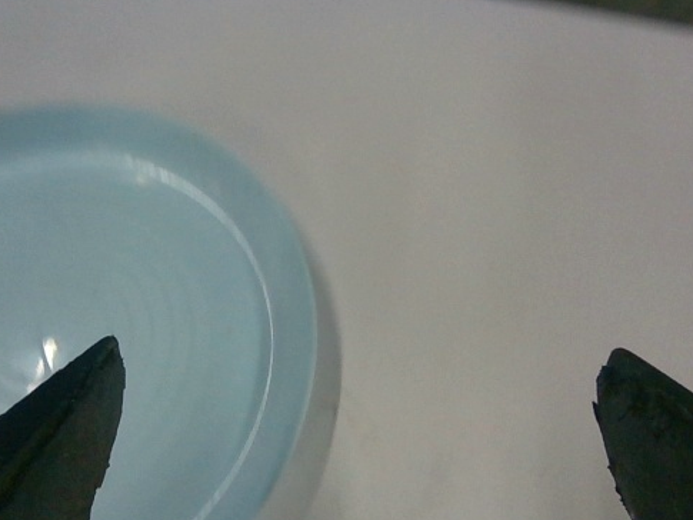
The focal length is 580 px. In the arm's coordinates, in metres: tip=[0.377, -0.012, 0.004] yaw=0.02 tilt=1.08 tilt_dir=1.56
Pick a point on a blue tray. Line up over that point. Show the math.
Blue tray: pixel (59, 320)
Where the gripper would land: (317, 455)
Error right in the picture ≈ -0.089 m
Error up in the picture ≈ 0.041 m
Picture right, in the arm's axes = (cos(yaw), sin(yaw)) = (cos(0.02), sin(0.02)) = (1.000, 0.020)
Picture up, in the arm's axes = (-sin(yaw), cos(yaw)) = (-0.020, 1.000)
Move = error right * picture right + error up * picture up = -0.089 * (1.000, 0.020) + 0.041 * (-0.020, 1.000) = (-0.090, 0.039) m
New position = tip + move = (0.377, -0.012) + (-0.090, 0.039) = (0.287, 0.027) m
Length of the move = sqrt((-0.090)^2 + 0.039^2) = 0.098 m
Already lined up (within 0.02 m)? 0.098 >= 0.02, so no
